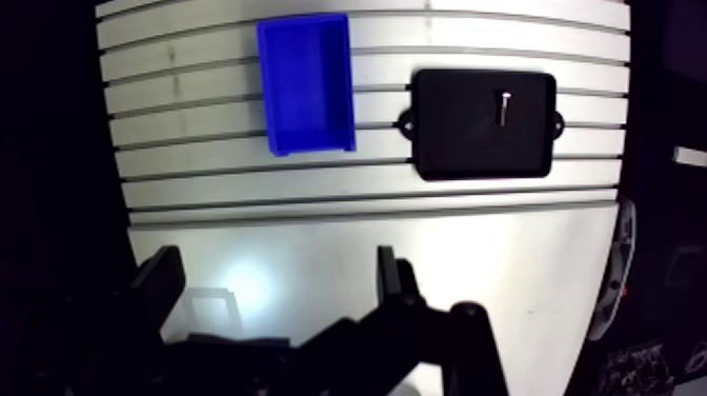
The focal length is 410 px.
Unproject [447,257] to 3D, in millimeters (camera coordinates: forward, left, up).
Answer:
(588, -146, -72)

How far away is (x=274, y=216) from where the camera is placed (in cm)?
57.4

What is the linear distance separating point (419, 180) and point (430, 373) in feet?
1.179

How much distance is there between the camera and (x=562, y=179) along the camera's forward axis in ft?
1.817

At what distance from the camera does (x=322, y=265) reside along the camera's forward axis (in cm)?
59.0

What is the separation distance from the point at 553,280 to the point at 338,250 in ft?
1.201

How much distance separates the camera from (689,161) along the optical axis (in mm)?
1512

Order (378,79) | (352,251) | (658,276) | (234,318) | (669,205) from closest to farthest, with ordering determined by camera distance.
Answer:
1. (378,79)
2. (352,251)
3. (234,318)
4. (669,205)
5. (658,276)

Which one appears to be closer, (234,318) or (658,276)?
(234,318)

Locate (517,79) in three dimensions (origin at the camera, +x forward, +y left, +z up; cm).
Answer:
(49.5, -22.8, 17.6)

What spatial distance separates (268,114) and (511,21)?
34.4cm

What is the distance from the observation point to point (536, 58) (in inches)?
19.26

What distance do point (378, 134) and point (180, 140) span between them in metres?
0.279

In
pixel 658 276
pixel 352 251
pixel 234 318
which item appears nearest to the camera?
pixel 352 251

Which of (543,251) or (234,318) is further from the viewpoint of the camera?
(234,318)

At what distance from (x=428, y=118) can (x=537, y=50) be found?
18.8 centimetres

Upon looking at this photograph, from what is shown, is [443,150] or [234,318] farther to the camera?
[234,318]

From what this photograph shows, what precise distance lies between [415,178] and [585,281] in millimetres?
369

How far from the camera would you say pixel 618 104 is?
508 mm

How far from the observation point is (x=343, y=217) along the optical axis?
571mm

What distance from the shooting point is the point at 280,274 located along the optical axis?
23.43 inches

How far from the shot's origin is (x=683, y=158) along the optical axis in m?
1.505

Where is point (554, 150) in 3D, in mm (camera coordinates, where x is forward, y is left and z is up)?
(537, -304, 87)
